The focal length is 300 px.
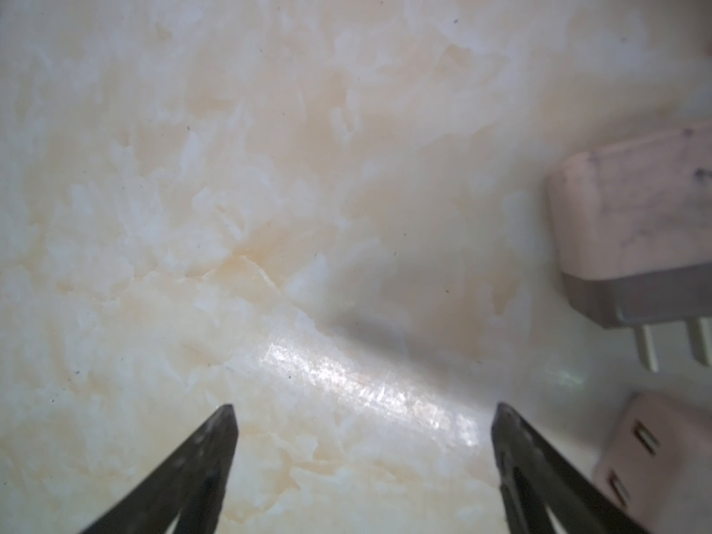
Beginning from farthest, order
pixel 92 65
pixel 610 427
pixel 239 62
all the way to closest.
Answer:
pixel 92 65
pixel 239 62
pixel 610 427

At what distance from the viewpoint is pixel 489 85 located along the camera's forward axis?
0.340 ft

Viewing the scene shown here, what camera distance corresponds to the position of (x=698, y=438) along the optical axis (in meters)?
0.08

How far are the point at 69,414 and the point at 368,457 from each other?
0.20 meters

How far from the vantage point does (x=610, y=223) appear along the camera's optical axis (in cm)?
7.4

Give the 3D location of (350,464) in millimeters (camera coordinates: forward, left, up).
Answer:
(135, 2, -82)

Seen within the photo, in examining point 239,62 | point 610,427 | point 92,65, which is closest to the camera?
point 610,427

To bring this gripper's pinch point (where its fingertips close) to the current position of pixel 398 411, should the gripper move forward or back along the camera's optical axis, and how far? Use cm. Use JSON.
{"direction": "forward", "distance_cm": 3.0}

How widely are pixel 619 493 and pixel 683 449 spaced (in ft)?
0.09

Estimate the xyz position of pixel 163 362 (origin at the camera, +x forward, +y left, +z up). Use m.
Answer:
(0.167, 0.104, -0.048)

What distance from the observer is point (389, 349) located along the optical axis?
0.409 feet

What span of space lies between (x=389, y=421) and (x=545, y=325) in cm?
7.1

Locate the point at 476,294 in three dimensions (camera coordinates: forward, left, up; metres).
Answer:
(0.111, -0.046, -0.010)

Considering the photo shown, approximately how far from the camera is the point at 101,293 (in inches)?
6.99

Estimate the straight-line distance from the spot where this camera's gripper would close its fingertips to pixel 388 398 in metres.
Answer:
0.03

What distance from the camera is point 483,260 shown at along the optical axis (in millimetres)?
109

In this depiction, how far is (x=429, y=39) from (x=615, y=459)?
15.0 centimetres

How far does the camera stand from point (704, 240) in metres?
0.07

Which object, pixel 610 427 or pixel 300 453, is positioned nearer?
pixel 610 427

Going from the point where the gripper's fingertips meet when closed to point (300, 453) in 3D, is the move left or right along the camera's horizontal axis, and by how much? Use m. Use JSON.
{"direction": "left", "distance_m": 0.030}

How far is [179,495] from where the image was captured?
0.07 metres

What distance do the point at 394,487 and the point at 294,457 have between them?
4.8 centimetres

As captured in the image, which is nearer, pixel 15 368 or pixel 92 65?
pixel 92 65

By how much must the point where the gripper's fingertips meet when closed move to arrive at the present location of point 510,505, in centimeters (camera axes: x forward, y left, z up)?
(-1.0, -4.1, -1.5)

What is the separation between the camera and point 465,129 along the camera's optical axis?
107 mm

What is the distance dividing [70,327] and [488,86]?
0.26 meters

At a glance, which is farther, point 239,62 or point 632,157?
point 239,62
